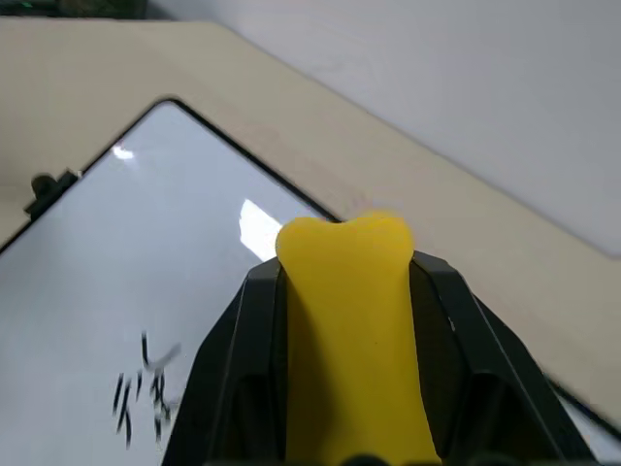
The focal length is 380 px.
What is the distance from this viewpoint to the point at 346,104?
682 millimetres

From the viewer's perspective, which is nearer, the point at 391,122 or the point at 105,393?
the point at 105,393

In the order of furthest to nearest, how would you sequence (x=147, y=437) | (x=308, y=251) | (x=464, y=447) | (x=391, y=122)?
(x=391, y=122), (x=147, y=437), (x=308, y=251), (x=464, y=447)

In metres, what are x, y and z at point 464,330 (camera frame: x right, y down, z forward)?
(0.027, 0.017, 0.066)

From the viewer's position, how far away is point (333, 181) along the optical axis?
1.573 feet

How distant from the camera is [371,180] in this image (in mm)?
508

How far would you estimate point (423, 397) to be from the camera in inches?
3.13

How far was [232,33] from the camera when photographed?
79.4 cm

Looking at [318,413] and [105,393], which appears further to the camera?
[105,393]

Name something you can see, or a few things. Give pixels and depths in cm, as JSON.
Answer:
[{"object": "eraser", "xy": [350, 319], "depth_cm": 8.6}]

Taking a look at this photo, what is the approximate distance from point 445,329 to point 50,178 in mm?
251

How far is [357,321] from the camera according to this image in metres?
0.086

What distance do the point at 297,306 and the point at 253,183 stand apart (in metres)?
0.127

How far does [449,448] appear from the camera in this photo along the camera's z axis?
0.225 feet

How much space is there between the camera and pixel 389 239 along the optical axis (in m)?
0.092

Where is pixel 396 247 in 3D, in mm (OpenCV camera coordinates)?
(22, 3, 92)

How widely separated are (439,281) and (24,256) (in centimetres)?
24.2
